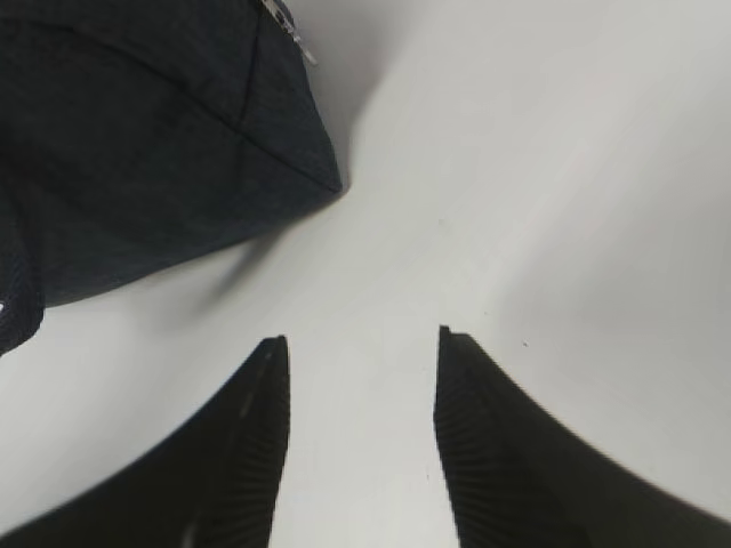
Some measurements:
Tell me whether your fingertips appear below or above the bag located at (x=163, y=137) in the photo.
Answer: Below.
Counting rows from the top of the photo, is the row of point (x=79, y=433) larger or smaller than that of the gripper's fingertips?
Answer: Larger.
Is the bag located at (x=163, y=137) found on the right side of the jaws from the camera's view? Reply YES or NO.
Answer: NO.
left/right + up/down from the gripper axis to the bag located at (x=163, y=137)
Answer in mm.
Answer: left by 75, up by 23
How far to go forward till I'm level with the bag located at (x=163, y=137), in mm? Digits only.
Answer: 121
